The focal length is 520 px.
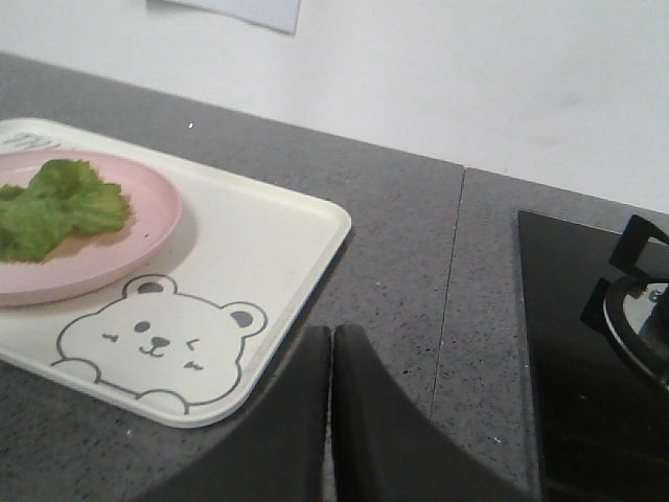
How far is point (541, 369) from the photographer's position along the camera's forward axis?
1.163 feet

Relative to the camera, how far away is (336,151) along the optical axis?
64.2 centimetres

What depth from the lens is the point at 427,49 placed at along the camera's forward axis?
612 mm

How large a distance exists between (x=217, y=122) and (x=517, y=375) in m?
0.474

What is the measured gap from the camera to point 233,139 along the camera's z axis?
62.4 centimetres

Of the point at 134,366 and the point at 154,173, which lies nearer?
the point at 134,366

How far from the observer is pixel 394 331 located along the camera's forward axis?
14.68 inches

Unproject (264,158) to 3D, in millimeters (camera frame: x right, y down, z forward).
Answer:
(-77, -86, 595)

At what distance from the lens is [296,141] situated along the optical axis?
649 mm

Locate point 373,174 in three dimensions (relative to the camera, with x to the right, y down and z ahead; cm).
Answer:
(4.8, -6.9, 60.0)

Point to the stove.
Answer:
[596,344]

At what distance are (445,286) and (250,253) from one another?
6.50 inches

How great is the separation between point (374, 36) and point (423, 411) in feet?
1.509

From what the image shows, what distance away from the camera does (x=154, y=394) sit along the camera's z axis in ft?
0.962

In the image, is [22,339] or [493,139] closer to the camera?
[22,339]

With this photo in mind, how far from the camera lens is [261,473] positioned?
0.063 metres

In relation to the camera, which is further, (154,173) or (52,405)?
(154,173)

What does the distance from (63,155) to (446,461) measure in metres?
0.479
